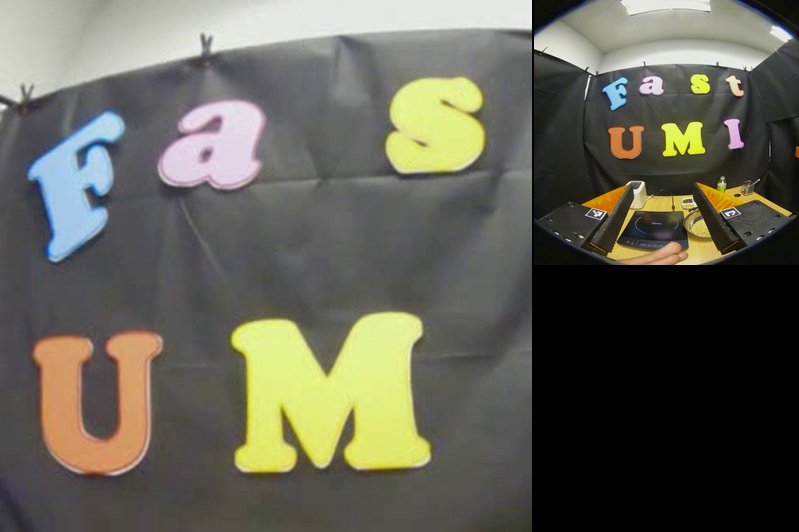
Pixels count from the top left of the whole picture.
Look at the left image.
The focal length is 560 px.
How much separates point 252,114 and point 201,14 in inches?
19.27

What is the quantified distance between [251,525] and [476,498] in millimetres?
415

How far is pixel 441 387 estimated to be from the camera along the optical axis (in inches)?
34.76

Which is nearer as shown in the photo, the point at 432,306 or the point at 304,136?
the point at 432,306

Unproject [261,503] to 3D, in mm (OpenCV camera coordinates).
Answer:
(-37, 467, 914)

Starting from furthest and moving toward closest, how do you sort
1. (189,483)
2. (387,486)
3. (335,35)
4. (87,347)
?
(335,35)
(87,347)
(189,483)
(387,486)

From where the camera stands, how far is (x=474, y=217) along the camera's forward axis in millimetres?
978

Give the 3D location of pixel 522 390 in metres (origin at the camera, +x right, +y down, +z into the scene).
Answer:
(0.425, 0.236, 0.822)

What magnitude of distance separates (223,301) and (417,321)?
375mm

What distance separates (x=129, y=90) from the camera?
1.283 metres

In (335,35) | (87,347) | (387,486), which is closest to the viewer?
(387,486)

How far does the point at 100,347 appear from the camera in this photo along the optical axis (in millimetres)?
1085

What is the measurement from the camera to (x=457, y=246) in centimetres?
97.2

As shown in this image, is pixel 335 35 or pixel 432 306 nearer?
pixel 432 306

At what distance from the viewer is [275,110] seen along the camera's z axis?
3.937ft

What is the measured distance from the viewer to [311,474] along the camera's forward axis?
0.910m

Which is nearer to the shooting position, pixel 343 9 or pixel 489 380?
pixel 489 380

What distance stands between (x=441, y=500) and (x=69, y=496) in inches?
29.61

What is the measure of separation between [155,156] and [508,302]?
832 millimetres

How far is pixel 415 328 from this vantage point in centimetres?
94.4

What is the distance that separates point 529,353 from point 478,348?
0.300 feet

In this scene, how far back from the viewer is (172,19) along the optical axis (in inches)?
55.89

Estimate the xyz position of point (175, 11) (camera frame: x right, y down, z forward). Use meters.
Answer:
(-0.354, -0.816, 1.437)
